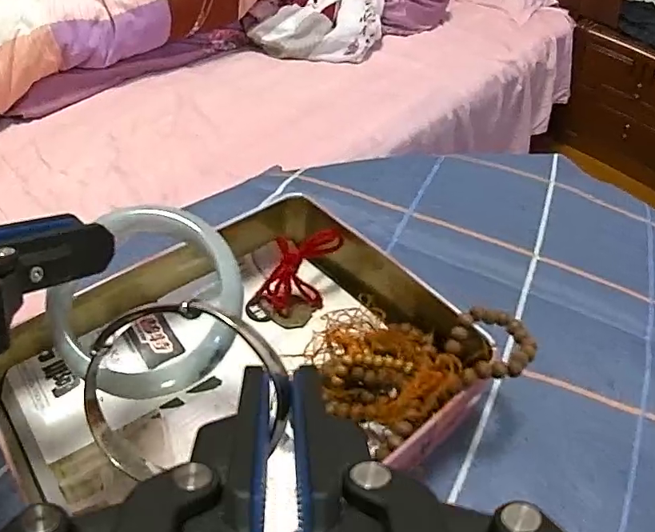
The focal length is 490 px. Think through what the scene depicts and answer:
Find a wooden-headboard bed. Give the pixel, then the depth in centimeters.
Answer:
(209, 110), 75.5 centimeters

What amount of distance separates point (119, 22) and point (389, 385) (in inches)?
33.26

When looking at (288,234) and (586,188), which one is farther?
(586,188)

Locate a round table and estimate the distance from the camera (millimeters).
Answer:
[649,350], 252 millimeters

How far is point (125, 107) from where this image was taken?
77.1 cm

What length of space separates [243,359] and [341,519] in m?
0.179

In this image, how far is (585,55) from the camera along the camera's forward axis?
135.7 cm

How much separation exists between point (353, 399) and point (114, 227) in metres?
0.128

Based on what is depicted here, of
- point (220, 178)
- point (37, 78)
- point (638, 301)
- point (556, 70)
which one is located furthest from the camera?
point (556, 70)

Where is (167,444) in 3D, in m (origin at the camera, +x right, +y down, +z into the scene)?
(-0.072, 0.083, 0.208)

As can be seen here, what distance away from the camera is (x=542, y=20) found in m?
1.278

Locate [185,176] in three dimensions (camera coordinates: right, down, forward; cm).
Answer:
(-18.6, -11.8, 62.0)

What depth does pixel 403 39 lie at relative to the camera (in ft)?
3.431

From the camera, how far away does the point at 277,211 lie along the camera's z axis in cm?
27.3

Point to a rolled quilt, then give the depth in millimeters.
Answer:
(97, 30), 749 millimeters

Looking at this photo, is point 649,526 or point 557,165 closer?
point 649,526

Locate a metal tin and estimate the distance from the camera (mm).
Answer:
(417,302), 238 mm

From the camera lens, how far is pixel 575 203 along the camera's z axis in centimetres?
34.2

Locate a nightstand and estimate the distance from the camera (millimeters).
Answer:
(641, 102), 1304 millimeters

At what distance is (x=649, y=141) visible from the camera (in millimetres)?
1346

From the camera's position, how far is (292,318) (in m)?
0.266

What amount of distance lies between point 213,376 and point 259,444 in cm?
15.5
